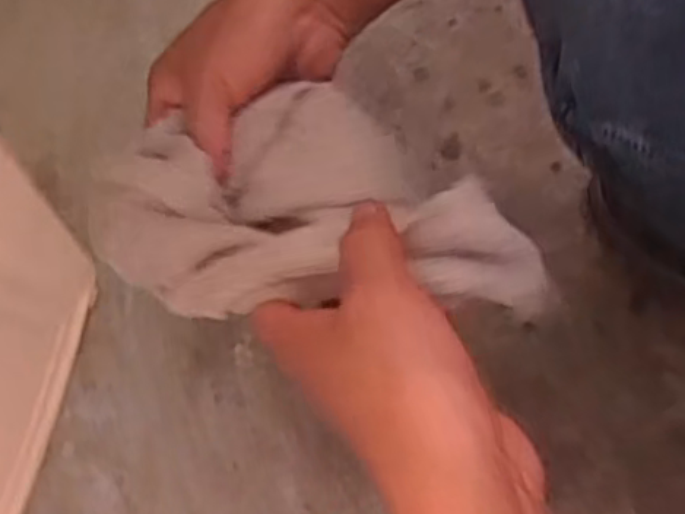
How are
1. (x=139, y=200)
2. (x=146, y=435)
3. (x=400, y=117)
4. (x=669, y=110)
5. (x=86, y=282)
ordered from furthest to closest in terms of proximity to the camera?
(x=400, y=117) > (x=146, y=435) > (x=86, y=282) > (x=139, y=200) > (x=669, y=110)

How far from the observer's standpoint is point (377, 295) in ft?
0.809

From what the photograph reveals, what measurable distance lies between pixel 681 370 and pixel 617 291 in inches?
2.76

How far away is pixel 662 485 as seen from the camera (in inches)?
22.40

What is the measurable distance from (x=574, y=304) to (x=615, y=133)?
305 mm

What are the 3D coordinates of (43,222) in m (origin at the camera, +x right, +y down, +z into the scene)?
(-0.147, -0.017, 0.416)

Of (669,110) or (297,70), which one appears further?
(297,70)

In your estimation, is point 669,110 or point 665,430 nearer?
point 669,110

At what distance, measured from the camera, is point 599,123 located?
325 mm

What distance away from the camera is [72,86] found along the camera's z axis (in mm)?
666

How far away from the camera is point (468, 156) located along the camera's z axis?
2.102ft

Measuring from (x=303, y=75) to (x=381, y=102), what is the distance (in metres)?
0.268

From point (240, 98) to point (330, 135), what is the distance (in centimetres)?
4.3

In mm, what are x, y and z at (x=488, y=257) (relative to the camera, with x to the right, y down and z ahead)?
(55, 0, 322)

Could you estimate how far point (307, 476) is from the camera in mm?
556

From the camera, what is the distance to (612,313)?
1.997 ft

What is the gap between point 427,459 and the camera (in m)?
0.221

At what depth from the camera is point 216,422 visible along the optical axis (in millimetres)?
571

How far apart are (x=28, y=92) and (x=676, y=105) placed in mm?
510

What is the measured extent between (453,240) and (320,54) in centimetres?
12.4

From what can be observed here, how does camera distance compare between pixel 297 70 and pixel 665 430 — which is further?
pixel 665 430

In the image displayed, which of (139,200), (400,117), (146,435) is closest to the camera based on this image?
(139,200)

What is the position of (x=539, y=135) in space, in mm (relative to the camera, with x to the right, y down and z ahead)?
(149, -91, 654)
